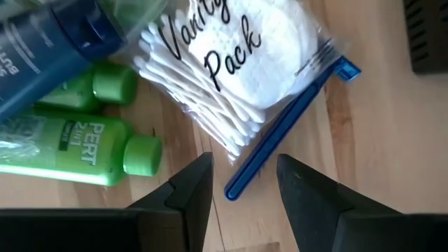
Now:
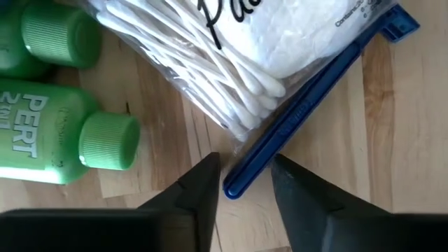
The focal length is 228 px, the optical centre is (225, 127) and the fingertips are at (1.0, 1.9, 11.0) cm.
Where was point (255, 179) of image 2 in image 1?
[249, 184]
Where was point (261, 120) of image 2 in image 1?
[250, 139]
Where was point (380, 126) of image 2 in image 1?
[343, 144]
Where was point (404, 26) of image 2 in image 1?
[351, 71]
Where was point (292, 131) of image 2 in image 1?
[274, 147]
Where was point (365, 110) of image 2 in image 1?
[331, 132]
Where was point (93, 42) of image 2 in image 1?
[132, 88]
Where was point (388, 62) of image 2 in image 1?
[344, 96]
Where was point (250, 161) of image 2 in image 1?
[244, 170]
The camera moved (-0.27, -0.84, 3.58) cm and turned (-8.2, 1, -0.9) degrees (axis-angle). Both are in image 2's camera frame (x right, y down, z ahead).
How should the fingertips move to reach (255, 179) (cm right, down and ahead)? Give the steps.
In image 1: (249, 184)
Lens distortion: small
With the camera's turn undone = (249, 184) rotated by (8.2, -1, 0.9) degrees = (244, 151)
Shift in y = 151 - 179 = -28 px
Pixels from centre = 151 - 127 = 24 px
Depth = (focal length * move down - pixels from centre * move ahead) / shift = (228 * (-0.84) - 24 * 3.58) / (-28) = (-191.52 - 85.92) / (-28) = -277.44 / (-28) = 9.9 cm
Right of the camera = (x - centre x) * depth / focal length = (255 - 225) * 9.9 / 228 = 1.3 cm
Down from the camera = (y - centre y) * depth / focal length = (179 - 127) * 9.9 / 228 = 2.3 cm
From the fingertips = (right, down, depth) - fingertips = (1.3, 2.3, 9.9) - (1.0, 1.9, 11.0) = (0.3, 0.4, -1.1) cm
Is that point where the fingertips would close? yes
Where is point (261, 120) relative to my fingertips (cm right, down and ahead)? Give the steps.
In image 1: (250, 139)
Lens distortion: small
With the camera's turn undone = (250, 139) rotated by (8.2, -1, 0.9) degrees = (246, 107)
Shift in x = 246 - 261 = -15 px
Pixels from centre = 246 - 225 = 21 px
Depth = (focal length * move right - pixels from centre * move ahead) / shift = (228 * (-0.27) - 21 * 3.58) / (-15) = (-61.56 - 75.18) / (-15) = -136.74 / (-15) = 9.1 cm
Right of the camera = (x - centre x) * depth / focal length = (261 - 225) * 9.1 / 228 = 1.4 cm
Down from the camera = (y - centre y) * depth / focal length = (120 - 127) * 9.1 / 228 = -0.3 cm
From the fingertips = (right, down, depth) - fingertips = (1.4, -0.3, 9.1) - (1.0, 1.9, 11.0) = (0.4, -2.2, -1.9) cm
Is that point where the fingertips would close? no
